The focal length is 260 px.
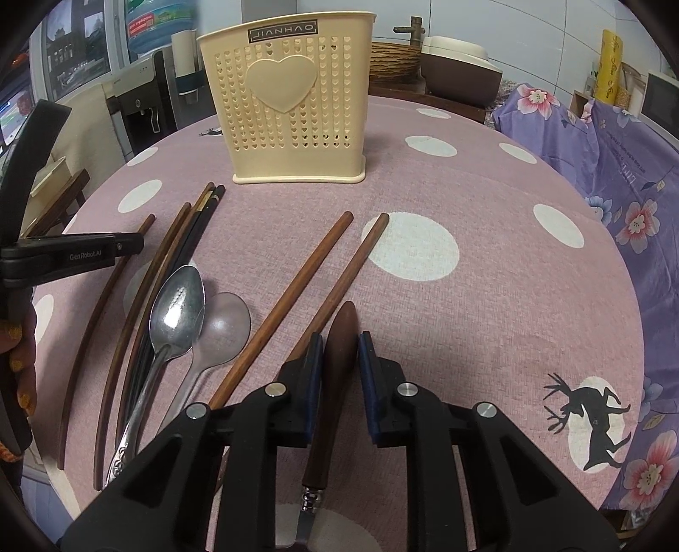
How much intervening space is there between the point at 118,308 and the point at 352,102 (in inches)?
9.40

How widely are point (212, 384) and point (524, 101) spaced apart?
33.50 inches

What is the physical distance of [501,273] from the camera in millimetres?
160

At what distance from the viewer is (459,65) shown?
1.445ft

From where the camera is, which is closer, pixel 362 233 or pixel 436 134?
pixel 362 233

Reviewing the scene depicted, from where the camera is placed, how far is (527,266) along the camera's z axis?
6.44 inches

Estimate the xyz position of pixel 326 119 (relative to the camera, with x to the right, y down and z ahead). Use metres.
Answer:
(-0.011, -0.126, 0.187)

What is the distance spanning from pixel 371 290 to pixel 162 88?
0.922 meters

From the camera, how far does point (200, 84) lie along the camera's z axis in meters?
0.585

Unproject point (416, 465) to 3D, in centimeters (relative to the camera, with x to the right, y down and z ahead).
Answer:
(1.8, 4.4, 4.7)

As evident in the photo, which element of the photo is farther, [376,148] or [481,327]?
[376,148]

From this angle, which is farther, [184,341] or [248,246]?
[248,246]

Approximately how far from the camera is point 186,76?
53.3 centimetres

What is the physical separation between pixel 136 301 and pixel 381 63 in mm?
804

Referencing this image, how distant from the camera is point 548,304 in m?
0.142

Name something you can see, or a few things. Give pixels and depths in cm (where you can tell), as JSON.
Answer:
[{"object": "steel spoon", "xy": [176, 316], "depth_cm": 12.7}, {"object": "wooden-handled knife", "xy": [338, 374], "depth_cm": 11.0}, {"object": "clear plastic spoon", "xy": [223, 325]}]

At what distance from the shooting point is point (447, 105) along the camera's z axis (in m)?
0.555

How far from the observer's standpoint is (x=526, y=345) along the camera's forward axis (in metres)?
0.124
